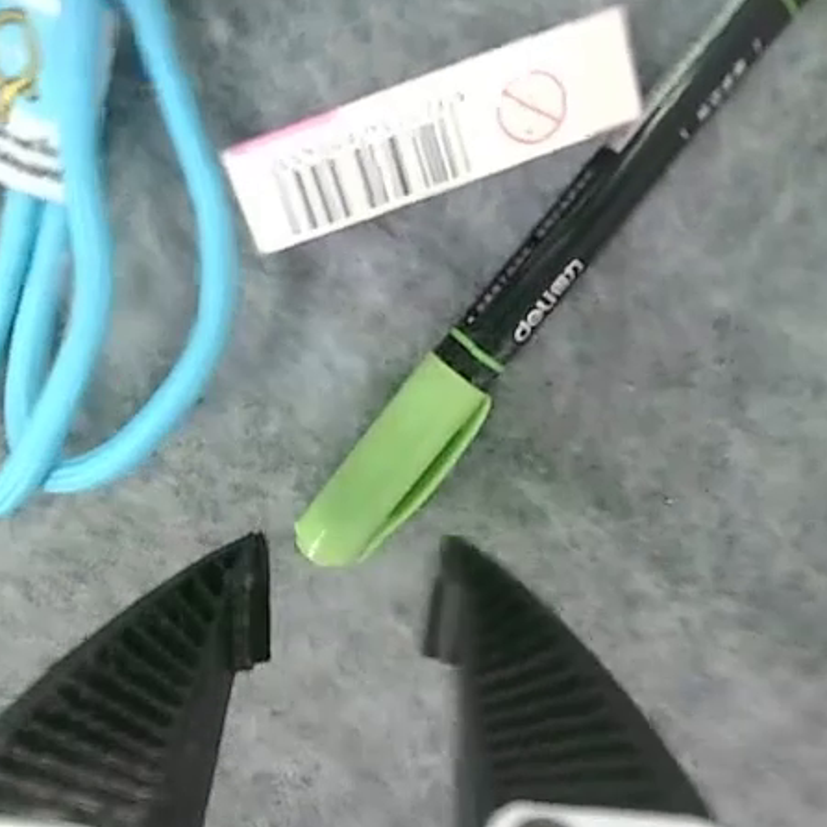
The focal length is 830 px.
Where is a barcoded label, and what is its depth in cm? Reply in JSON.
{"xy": [435, 128], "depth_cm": 12.2}
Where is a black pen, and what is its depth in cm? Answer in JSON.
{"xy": [565, 258], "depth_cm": 13.6}
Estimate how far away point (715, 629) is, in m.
0.158
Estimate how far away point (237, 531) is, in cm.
15.3
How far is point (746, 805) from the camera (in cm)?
16.9
